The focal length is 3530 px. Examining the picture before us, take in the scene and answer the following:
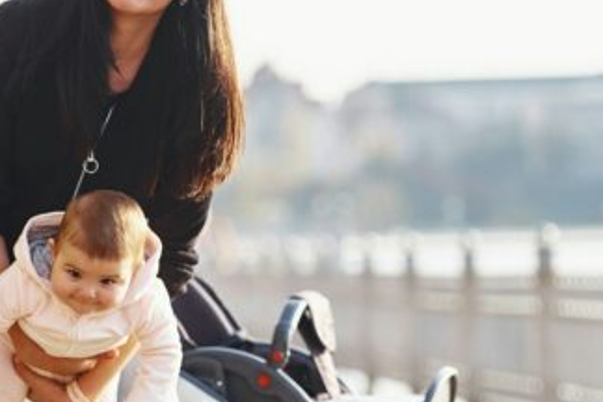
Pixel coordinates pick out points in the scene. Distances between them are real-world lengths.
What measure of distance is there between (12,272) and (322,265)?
26.4 m

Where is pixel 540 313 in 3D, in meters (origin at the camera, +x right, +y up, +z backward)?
(1.41, -0.66, -20.76)

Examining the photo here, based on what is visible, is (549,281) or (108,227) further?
(549,281)

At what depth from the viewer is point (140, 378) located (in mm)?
6724

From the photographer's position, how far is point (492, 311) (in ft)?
73.8

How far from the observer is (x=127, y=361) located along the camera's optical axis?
690 cm

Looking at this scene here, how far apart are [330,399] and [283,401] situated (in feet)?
1.15

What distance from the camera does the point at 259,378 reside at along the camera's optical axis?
7804 mm

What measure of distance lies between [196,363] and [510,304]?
1409 centimetres

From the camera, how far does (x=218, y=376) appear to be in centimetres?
790

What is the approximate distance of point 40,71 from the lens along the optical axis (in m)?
6.85

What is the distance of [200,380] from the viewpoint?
7833 millimetres

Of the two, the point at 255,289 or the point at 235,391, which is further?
the point at 255,289

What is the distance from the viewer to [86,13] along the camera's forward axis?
22.7ft

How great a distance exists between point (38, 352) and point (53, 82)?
1.82 feet

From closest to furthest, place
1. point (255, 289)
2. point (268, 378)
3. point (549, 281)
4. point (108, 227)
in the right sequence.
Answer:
point (108, 227), point (268, 378), point (549, 281), point (255, 289)

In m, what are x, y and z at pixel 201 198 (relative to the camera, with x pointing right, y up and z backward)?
(-0.20, 0.01, -7.22)

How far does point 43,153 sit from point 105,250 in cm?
61

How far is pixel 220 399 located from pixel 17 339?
3.64 ft

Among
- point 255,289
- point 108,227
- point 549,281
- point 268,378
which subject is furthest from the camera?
point 255,289

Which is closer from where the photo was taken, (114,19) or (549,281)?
(114,19)

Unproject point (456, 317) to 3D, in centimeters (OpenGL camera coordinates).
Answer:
(105, -79, -2393)

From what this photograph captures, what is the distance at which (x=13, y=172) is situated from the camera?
6.99 meters
